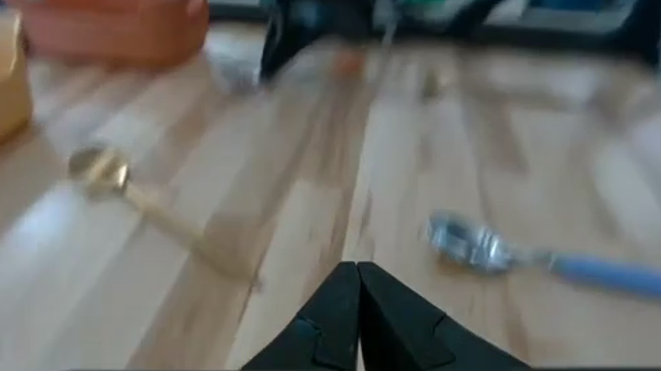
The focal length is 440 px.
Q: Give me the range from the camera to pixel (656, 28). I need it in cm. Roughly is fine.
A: The camera is 54cm from pixel (656, 28).
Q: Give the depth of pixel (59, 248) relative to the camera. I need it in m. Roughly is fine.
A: 0.25m, roughly.
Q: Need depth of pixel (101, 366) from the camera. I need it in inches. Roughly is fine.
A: The camera is 8in from pixel (101, 366).
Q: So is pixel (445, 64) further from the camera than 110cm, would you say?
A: No
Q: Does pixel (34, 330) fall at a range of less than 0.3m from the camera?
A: Yes
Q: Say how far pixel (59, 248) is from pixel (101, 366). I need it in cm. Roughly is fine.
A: Approximately 9cm.
